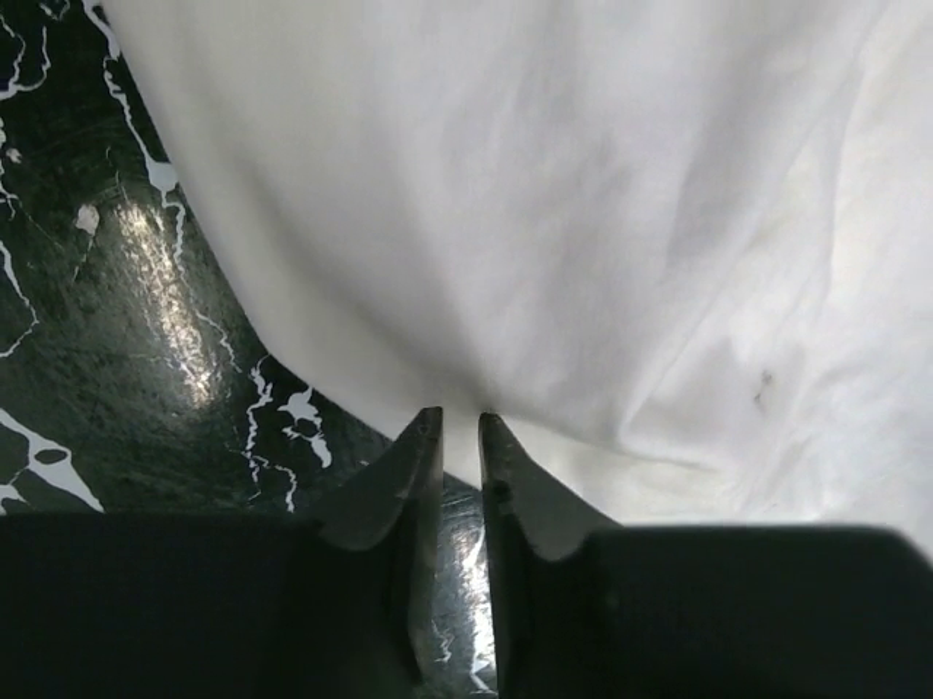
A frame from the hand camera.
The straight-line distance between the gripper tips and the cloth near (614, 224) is 6.4 cm.
